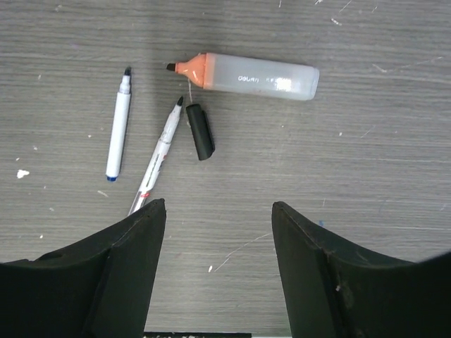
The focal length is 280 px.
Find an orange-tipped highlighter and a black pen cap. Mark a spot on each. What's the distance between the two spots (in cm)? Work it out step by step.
Orange-tipped highlighter: pixel (213, 72), depth ≈ 18.3 cm
Black pen cap: pixel (201, 130), depth ≈ 20.4 cm
Difference across the image ≈ 3.7 cm
Depth difference = 20.4 - 18.3 = 2.1 cm
Distance = √(difference across the image² + depth difference²) = √(3.7² + 2.1²) = 4.3 cm
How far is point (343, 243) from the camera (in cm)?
8.5
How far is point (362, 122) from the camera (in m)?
0.216
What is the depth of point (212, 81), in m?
0.186
